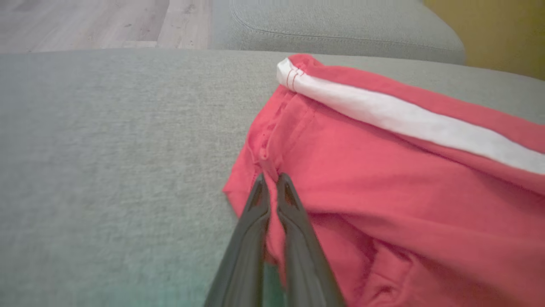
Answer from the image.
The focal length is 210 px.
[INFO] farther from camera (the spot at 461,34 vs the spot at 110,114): the spot at 461,34
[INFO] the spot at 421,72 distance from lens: 258 mm
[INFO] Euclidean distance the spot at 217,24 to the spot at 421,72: 339 mm
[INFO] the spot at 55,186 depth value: 99 mm
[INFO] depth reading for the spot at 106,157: 112 mm
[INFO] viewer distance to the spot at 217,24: 372 mm
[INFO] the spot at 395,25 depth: 419 mm
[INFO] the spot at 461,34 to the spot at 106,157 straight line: 764 mm
